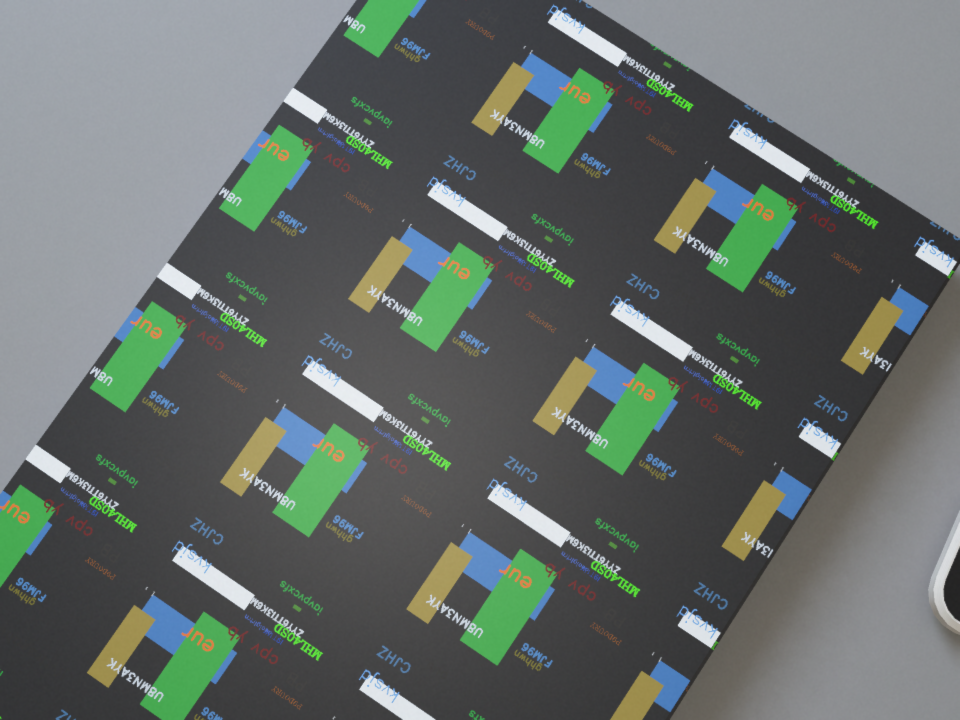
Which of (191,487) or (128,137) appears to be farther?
(128,137)

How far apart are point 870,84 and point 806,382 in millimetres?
89

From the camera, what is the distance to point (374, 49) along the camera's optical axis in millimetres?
422

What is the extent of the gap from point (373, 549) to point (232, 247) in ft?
0.277

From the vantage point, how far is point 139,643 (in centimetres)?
39.6

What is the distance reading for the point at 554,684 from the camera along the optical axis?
39.4cm

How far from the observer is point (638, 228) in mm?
414

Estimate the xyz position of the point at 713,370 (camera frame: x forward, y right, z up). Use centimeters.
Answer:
(40.8, 5.8, -0.3)

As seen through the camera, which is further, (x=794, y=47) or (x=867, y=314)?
(x=794, y=47)

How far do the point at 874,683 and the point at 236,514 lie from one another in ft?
0.545

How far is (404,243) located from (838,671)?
0.506ft

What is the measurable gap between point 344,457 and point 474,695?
2.60 inches

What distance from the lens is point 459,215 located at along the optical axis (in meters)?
0.414

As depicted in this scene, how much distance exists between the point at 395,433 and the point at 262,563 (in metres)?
0.046

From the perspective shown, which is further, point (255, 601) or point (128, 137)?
point (128, 137)

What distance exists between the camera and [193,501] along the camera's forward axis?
0.402 metres

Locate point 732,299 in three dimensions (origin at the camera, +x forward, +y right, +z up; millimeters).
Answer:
(411, 64, 15)

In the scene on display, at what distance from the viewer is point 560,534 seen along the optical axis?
15.77 inches

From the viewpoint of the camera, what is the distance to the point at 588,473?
0.403 metres

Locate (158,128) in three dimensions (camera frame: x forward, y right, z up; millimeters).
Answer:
(438, -86, 62)

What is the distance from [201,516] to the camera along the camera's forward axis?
40.1 centimetres
